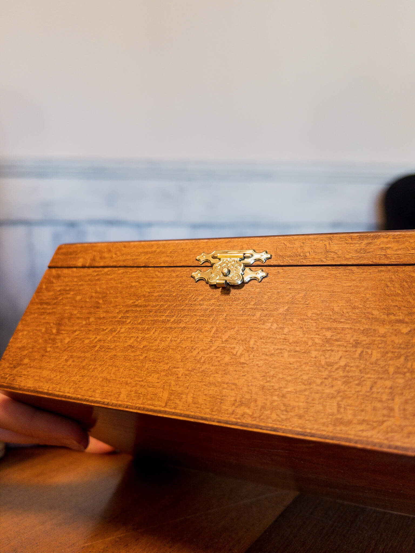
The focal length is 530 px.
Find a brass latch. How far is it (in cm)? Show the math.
Position in the image: (231, 267)
Opposite edges: (191, 273), (271, 256)
Span in the image = sqrt((271 - 191)^2 + (273 - 256)^2) = 82 px
Real span: about 4.0 cm
Depth = focal length * real span / span in the image = 530 * 4.0 / 82 = 25.9 cm
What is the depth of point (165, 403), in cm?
23.0
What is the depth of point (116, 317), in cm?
26.7
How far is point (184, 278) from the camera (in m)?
0.270
